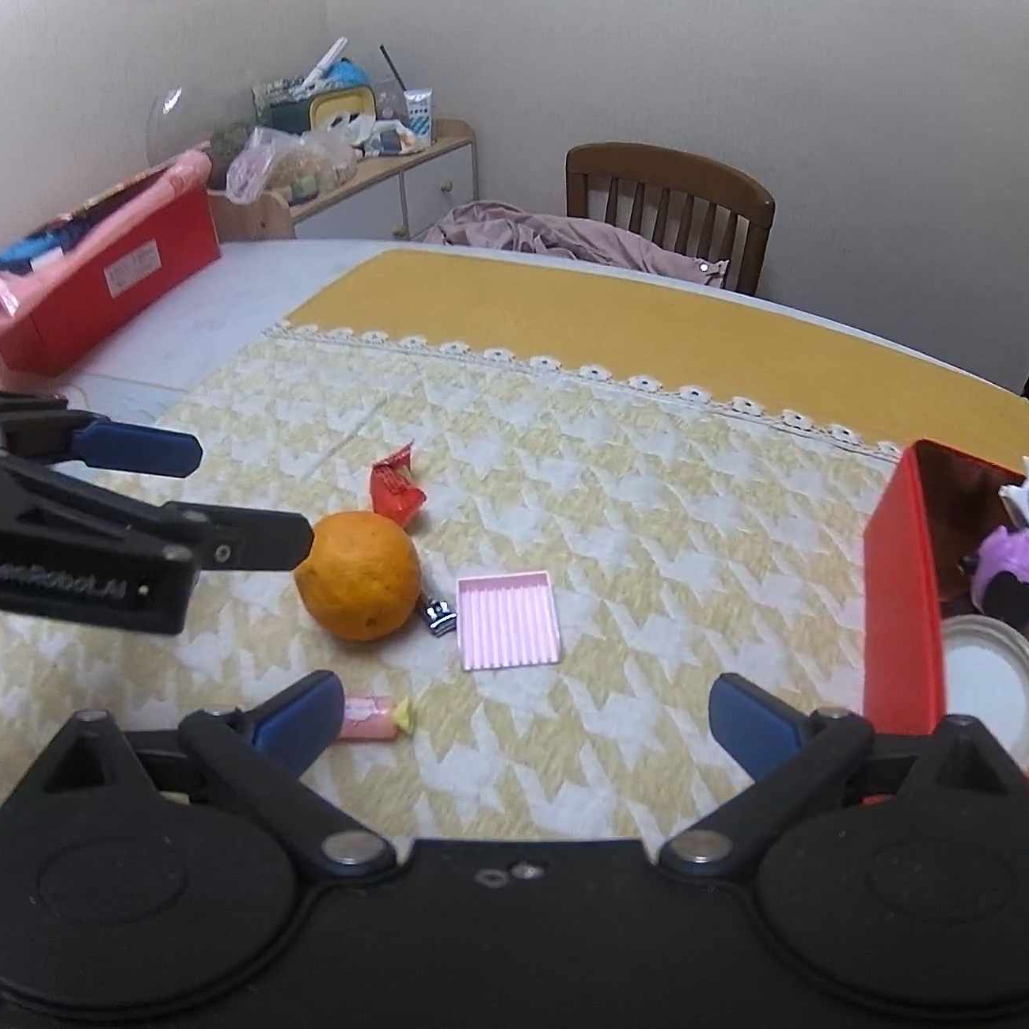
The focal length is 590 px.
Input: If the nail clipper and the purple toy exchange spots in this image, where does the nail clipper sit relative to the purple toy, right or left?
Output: right
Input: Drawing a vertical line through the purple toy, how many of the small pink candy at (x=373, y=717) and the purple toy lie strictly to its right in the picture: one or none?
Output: none
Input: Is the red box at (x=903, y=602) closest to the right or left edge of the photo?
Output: right
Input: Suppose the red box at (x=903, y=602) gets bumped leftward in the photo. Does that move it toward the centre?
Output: yes
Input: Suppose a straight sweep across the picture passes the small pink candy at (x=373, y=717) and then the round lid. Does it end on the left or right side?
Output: right
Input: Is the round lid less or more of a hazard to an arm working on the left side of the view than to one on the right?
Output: less
